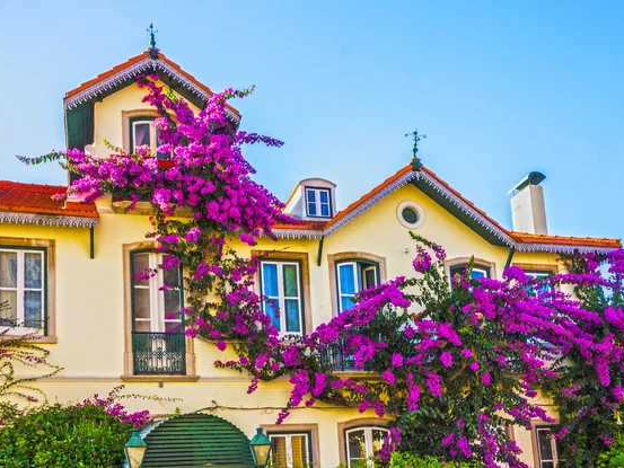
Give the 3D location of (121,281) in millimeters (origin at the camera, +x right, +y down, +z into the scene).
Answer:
(-3554, 883, 19248)

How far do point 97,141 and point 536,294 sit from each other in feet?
32.4

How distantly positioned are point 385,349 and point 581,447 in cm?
487

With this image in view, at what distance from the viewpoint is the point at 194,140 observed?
63.7 feet

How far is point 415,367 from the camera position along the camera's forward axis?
62.0ft

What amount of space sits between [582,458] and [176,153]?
10.0 meters

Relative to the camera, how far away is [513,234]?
22842 millimetres

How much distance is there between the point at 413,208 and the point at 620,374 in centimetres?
545

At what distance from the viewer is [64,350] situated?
18501mm

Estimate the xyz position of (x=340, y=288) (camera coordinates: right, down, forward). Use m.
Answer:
(0.58, 1.11, 21.06)

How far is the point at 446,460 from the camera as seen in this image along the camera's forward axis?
1877cm

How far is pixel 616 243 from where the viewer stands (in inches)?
904

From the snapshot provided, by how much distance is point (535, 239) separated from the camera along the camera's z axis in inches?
888

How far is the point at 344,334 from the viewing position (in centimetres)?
1909

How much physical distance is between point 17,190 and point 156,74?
3566 mm

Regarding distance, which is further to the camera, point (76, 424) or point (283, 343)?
point (283, 343)

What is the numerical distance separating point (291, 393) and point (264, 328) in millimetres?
1313

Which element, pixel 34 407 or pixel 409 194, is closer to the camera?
pixel 34 407

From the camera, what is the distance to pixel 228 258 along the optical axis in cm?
2004

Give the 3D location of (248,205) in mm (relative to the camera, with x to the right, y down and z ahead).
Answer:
(-1199, -535, 19583)
